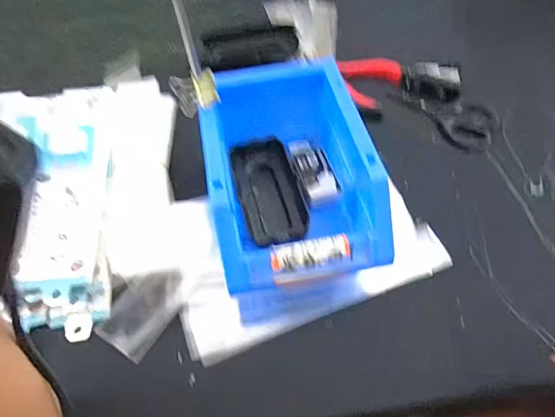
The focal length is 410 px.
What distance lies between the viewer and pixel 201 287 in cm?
33.7

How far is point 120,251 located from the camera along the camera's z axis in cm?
34.3

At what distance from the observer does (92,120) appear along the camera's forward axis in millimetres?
397

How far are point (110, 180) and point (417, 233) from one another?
27.9cm

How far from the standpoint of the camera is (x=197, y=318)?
0.323 meters

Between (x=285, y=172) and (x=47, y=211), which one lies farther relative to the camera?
(x=285, y=172)

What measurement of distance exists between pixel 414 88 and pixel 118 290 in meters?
0.366

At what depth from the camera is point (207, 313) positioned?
32.7cm

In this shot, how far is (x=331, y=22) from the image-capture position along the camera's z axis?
0.535m

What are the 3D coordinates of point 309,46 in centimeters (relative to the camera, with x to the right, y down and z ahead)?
(3.8, -19.1, 49.4)

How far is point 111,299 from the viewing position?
33.7 cm

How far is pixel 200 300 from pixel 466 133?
0.311 m

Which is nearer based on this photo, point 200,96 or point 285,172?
point 200,96

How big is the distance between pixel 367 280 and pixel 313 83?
19.4 centimetres

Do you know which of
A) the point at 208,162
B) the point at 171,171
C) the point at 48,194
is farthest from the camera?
the point at 171,171

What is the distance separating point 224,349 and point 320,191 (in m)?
0.154

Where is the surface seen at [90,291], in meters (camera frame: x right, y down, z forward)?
(-0.148, 0.066, 0.323)

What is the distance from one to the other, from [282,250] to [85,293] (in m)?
0.164

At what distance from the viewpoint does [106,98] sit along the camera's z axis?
0.424 m

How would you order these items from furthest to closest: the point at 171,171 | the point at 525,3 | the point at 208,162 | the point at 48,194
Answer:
the point at 525,3
the point at 171,171
the point at 48,194
the point at 208,162

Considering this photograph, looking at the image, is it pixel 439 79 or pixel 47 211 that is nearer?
pixel 47 211

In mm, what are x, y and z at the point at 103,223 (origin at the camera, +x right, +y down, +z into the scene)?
(-148, 13, 346)

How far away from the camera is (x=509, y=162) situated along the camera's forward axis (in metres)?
0.404
